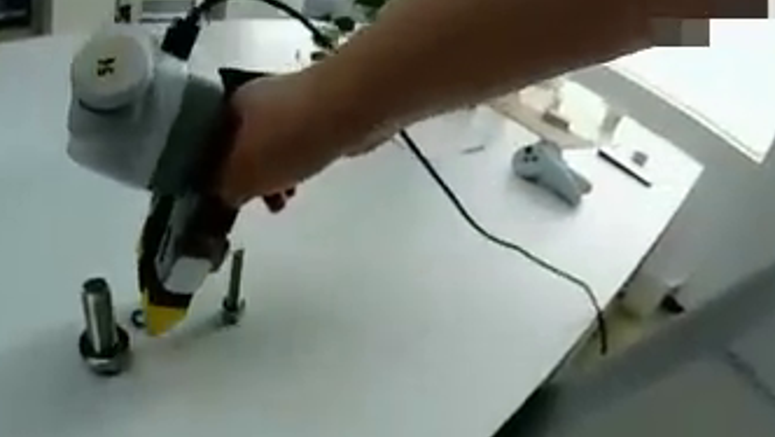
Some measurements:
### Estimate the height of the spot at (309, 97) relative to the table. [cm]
20 cm

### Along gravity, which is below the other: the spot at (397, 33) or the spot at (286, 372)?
the spot at (286, 372)

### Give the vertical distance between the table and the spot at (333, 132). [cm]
18 cm

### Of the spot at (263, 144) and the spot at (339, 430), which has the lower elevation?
the spot at (339, 430)

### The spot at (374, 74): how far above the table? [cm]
22 cm

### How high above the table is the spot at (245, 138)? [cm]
17 cm

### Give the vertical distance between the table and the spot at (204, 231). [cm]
11 cm

